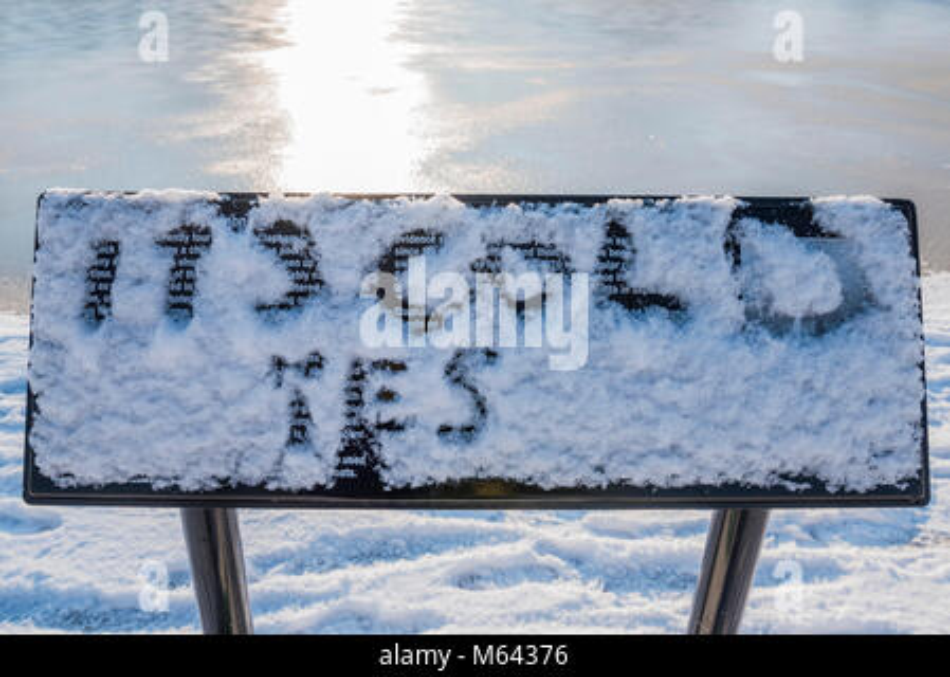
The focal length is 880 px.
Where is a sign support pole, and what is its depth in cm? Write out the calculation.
Pixel: (218, 570)
Endpoints: (206, 508), (231, 633)
Size in pixels = √((231 − 206)² + (633 − 508)²) = 127 px
True size ≈ 14.0 cm
Depth = focal length × true size / size in pixels = 880 × 14.0 / 127 = 97.0 cm
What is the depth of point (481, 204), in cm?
91.1
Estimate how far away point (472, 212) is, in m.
0.907
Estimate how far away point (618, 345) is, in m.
0.883
